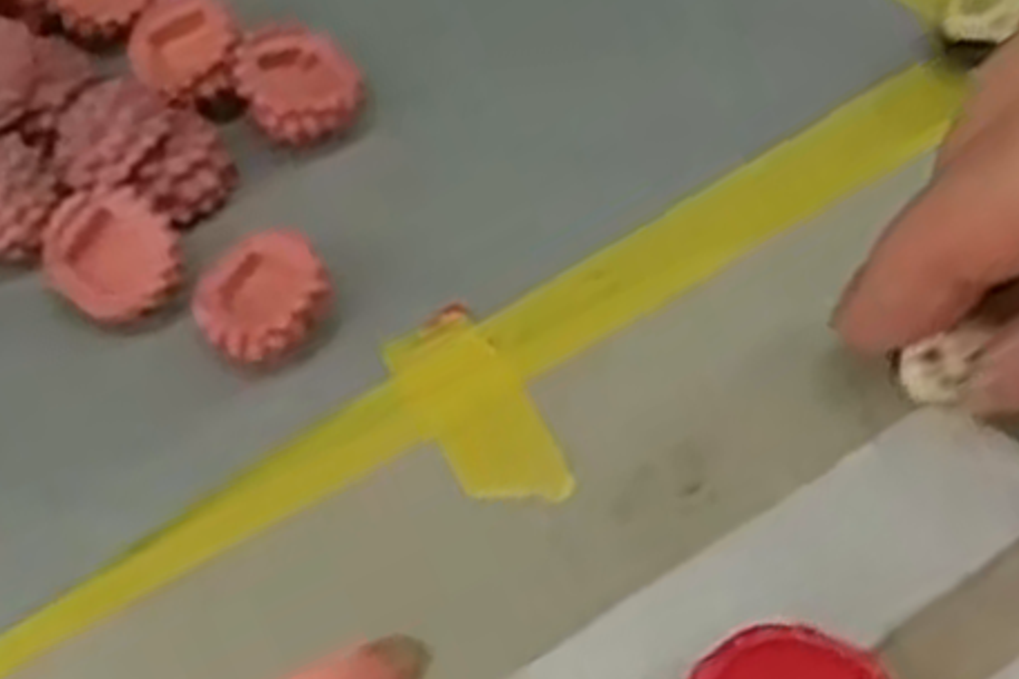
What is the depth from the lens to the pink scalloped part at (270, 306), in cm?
26.6
